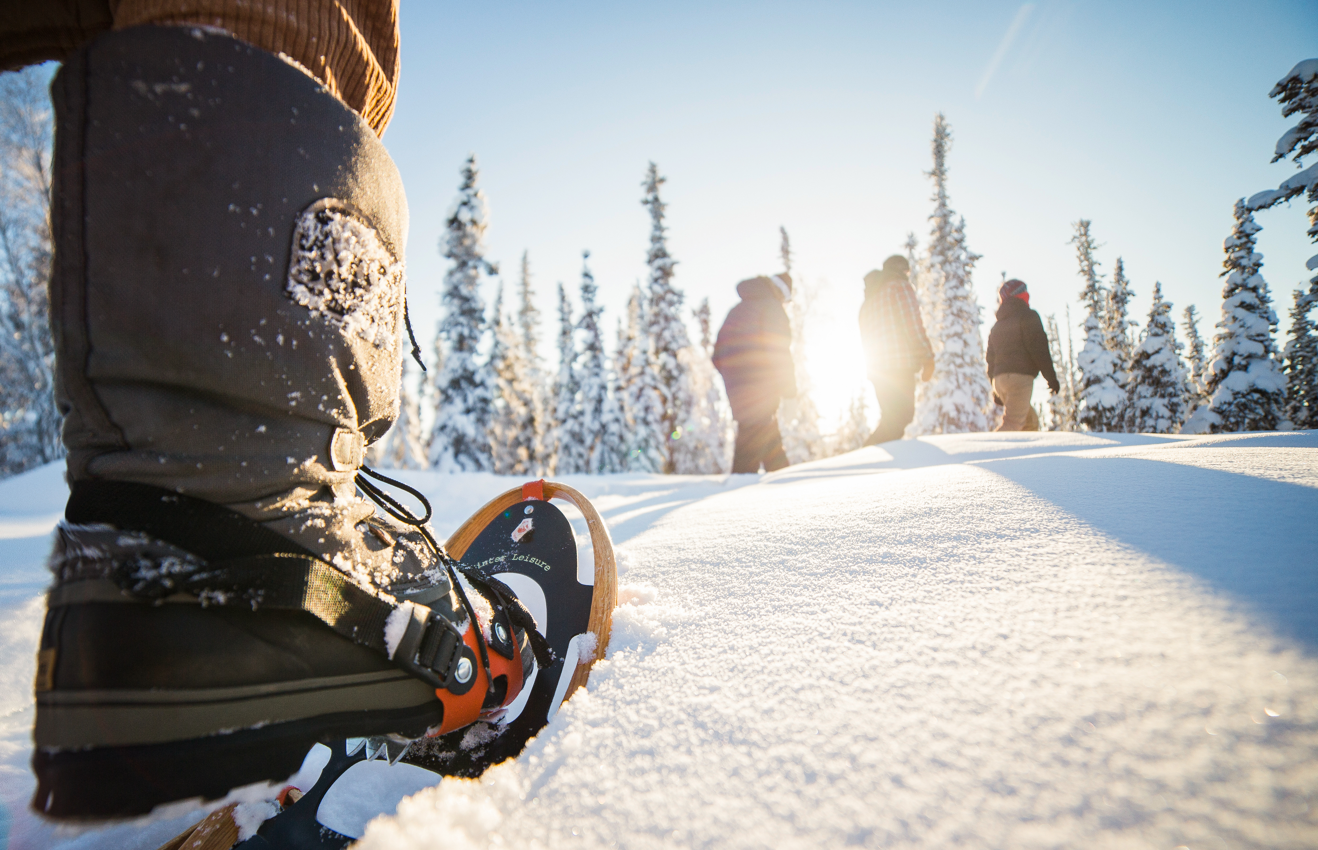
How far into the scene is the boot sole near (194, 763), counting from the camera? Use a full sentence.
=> The boot sole near (194, 763) appears at a camera distance of 267 millimetres.
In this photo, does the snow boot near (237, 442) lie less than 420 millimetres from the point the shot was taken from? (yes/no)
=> yes
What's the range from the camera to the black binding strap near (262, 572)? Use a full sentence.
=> The depth at the black binding strap near (262, 572) is 294 millimetres.
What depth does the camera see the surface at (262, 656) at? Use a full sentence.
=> Looking through the camera, the surface at (262, 656) is about 291 millimetres away.
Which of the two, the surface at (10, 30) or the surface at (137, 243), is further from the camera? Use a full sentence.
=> Of the pair the surface at (10, 30) and the surface at (137, 243), the one farther out is the surface at (10, 30).
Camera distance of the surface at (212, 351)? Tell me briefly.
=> The surface at (212, 351) is at a depth of 291 millimetres.
